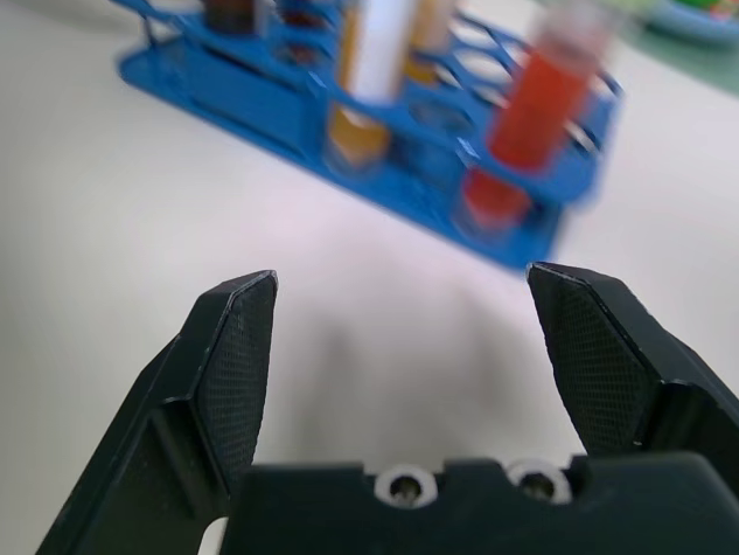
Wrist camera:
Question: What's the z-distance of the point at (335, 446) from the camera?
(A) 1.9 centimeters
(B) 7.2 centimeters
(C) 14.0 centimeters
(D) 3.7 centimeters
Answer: (C) 14.0 centimeters

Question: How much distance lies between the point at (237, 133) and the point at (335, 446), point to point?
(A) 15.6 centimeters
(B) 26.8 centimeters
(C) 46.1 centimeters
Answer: (A) 15.6 centimeters

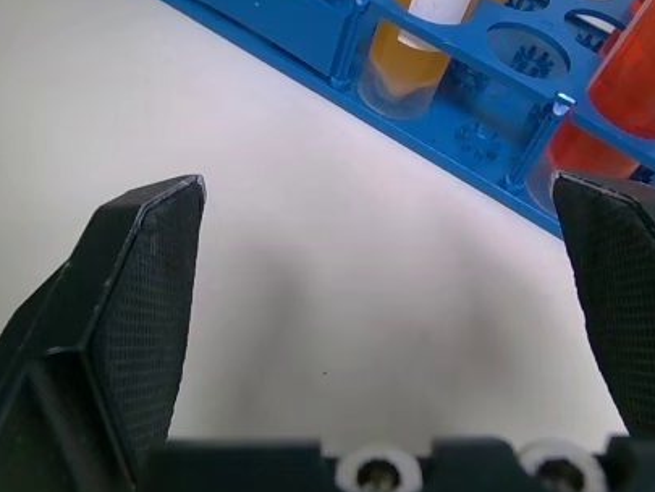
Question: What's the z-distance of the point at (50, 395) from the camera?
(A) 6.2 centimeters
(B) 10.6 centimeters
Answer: (A) 6.2 centimeters

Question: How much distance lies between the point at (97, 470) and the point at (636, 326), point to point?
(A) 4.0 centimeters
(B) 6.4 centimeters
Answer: (B) 6.4 centimeters

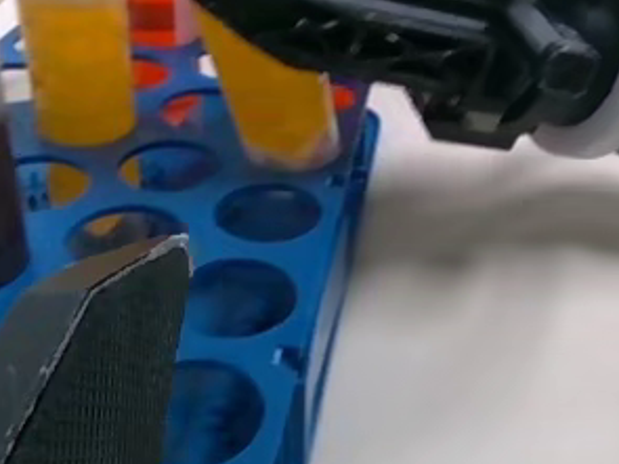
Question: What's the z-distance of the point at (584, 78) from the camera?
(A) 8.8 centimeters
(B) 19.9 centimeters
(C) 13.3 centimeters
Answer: (B) 19.9 centimeters

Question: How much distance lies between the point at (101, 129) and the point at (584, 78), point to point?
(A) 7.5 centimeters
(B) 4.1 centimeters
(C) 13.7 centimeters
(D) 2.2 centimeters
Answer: (C) 13.7 centimeters

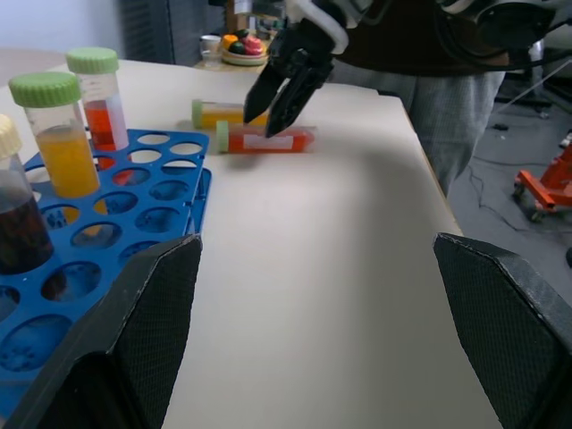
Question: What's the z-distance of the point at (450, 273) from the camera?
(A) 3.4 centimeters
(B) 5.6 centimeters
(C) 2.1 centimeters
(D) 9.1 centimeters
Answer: (D) 9.1 centimeters

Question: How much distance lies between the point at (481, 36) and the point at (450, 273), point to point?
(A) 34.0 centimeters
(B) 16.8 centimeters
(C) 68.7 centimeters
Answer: (A) 34.0 centimeters

